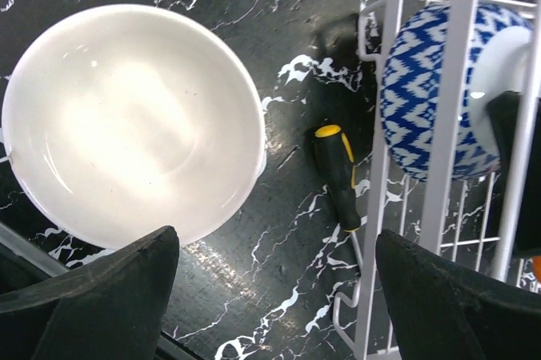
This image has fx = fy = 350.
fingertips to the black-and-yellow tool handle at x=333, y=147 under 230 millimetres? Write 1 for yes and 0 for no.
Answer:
1
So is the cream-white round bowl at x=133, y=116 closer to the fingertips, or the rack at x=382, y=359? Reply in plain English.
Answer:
The cream-white round bowl is the nearer one.
